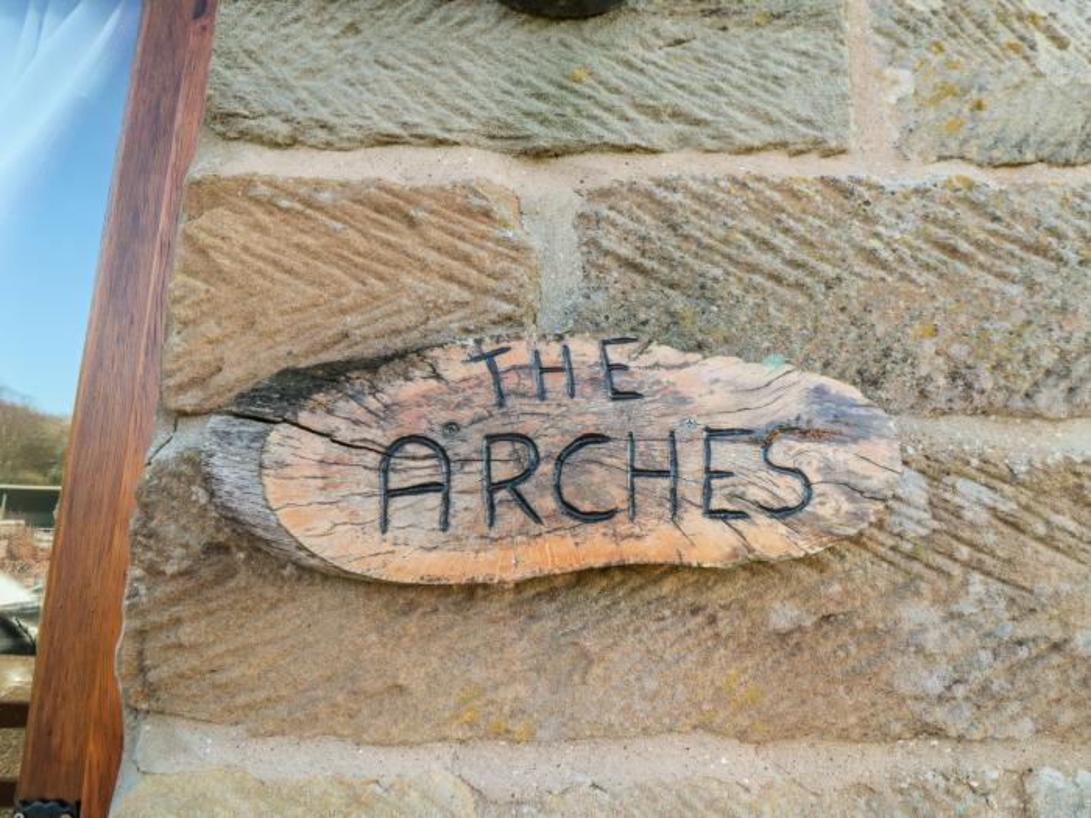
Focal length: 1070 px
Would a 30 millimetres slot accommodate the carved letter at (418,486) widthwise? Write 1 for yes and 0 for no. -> 0
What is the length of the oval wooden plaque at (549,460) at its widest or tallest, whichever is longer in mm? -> 464
